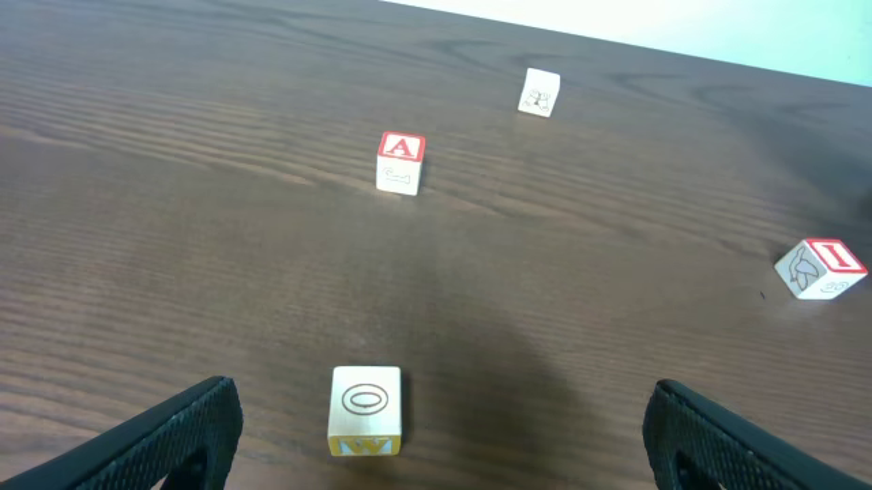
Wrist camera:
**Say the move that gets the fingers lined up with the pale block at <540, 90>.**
9.0 cm to the right, 2.4 cm up

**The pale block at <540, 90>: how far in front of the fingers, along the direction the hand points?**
34.4 cm

